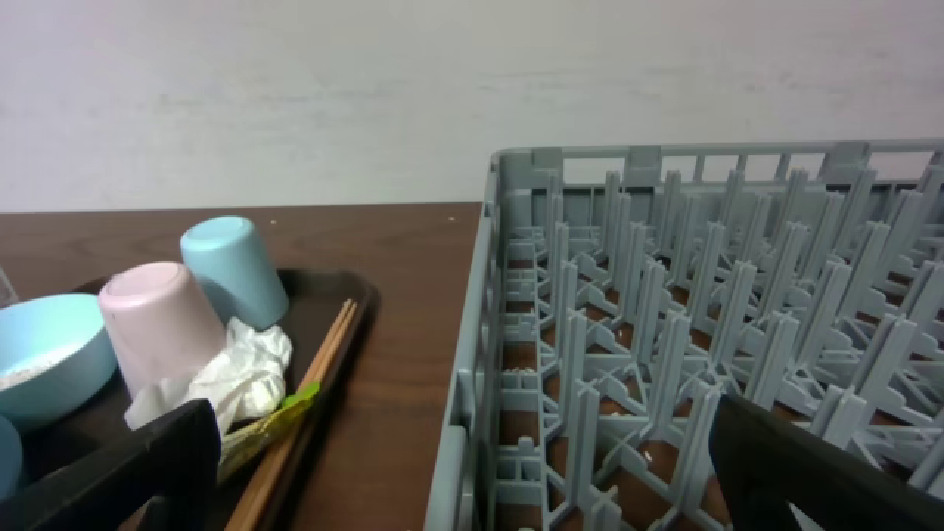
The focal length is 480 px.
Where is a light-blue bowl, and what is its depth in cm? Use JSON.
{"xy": [50, 325], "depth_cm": 37.9}
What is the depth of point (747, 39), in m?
0.50
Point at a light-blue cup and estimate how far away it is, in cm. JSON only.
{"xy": [224, 252], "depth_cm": 36.7}
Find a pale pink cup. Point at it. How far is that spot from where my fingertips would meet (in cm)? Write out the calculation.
Where the fingertips would meet: at (466, 439), depth ≈ 9.5 cm
Pale pink cup: at (162, 322), depth ≈ 30.7 cm
Forward = object depth − fingertip depth = 30.7 − 9.5 = 21.2 cm
Right of the fingertips ≈ -19.7 cm
Down from the fingertips ≈ 0.3 cm
Total distance = √(forward² + right² + down²) = √(21.2² + (-19.7)² + 0.3²) = 28.9 cm
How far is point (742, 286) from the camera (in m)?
0.30
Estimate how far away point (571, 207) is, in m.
0.49
